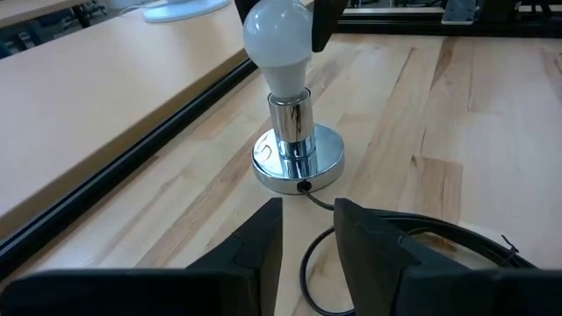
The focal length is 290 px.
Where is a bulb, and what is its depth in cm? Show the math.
Pixel: (277, 23)
Endpoints: (246, 49), (310, 49)
Span in pixels = 310 - 246 = 64 px
Physical span ≈ 4.9 cm
Distance = focal length · physical span / span in pixels = 290 · 4.9 / 64 = 22.2 cm
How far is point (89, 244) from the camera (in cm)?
26.1
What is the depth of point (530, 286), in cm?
3.5
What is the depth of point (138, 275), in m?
0.034
